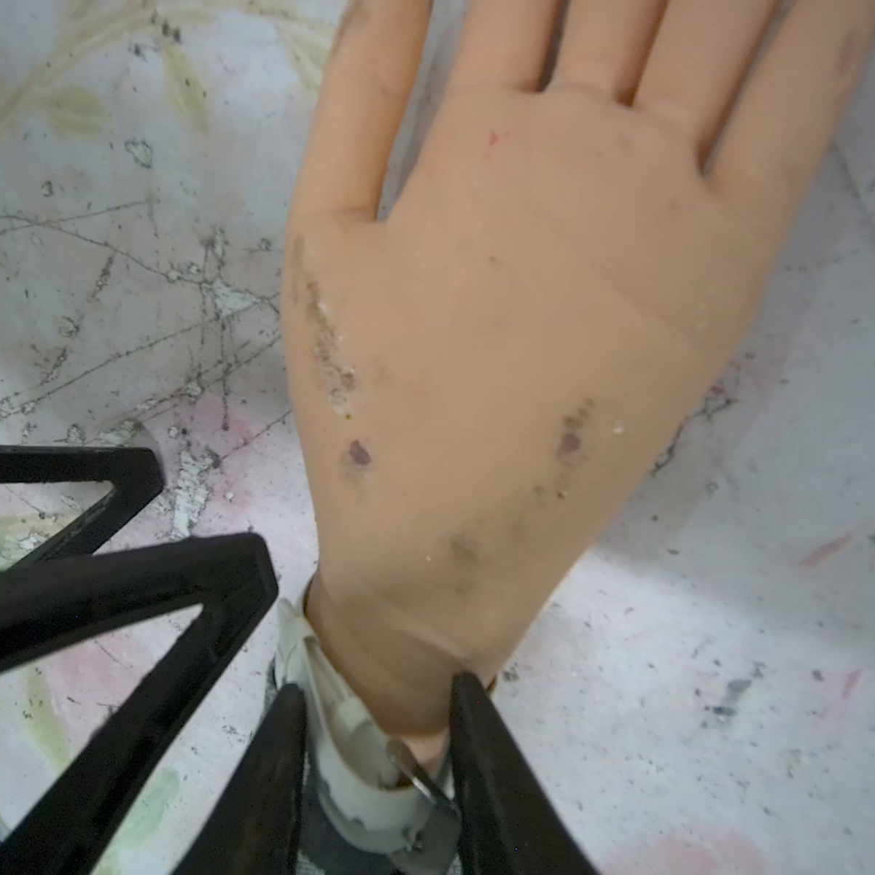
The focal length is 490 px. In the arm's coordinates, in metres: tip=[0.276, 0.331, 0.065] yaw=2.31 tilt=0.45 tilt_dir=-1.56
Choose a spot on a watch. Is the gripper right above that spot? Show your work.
Watch: at (360, 787)
Going straight down, the gripper lands at: (374, 708)
Error right in the picture ≈ 0.001 m
Error up in the picture ≈ -0.008 m
Picture right, in the arm's axes = (cos(yaw), sin(yaw)) = (cos(2.31), sin(2.31)) = (-0.674, 0.739)
Picture up, in the arm's axes = (-sin(yaw), cos(yaw)) = (-0.739, -0.674)
Move = error right × picture right + error up × picture up = 0.001 × (-0.674, 0.739) + (-0.008) × (-0.739, -0.674) = (0.005, 0.006) m
New position = tip + move = (0.276, 0.331) + (0.005, 0.006) = (0.281, 0.337) m
Length of the move = √(0.005² + 0.006²) = 0.008 m
Lined up (within 0.02 m)? 0.008 < 0.02, so yes
